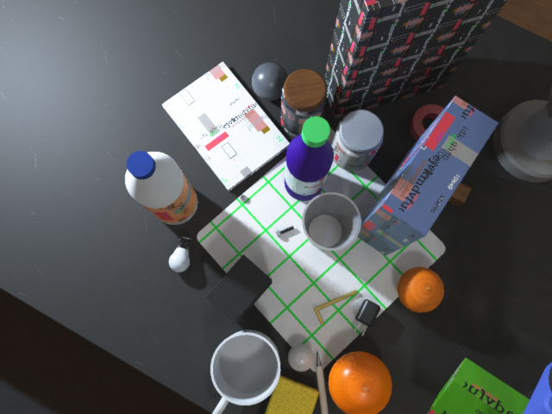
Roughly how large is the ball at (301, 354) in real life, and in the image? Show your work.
Physical size ≈ 3.5 cm
Opposite edges: (301, 344), (301, 371)
Size in pixels = 371 - 344 = 27 px
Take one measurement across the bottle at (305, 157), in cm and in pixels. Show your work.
Physical size ≈ 5.7 cm
Opposite edges: (287, 150), (330, 167)
Size in pixels = sqrt((330 - 287)^2 + (167 - 150)^2) = 46 px
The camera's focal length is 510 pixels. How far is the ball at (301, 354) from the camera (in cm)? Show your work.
Depth = focal length * physical size / size in pixels = 510 * 3.5 / 27 = 66.1 cm
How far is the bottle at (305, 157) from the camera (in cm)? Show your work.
Depth = focal length * physical size / size in pixels = 510 * 5.7 / 46 = 63.2 cm
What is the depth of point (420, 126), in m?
0.782
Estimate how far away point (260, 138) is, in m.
0.784
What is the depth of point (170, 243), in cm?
76.4
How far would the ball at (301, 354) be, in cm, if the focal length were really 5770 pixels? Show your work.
Depth = focal length * physical size / size in pixels = 5770 * 3.5 / 27 = 748.0 cm
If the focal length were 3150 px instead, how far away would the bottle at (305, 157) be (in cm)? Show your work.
Depth = focal length * physical size / size in pixels = 3150 * 5.7 / 46 = 390.3 cm
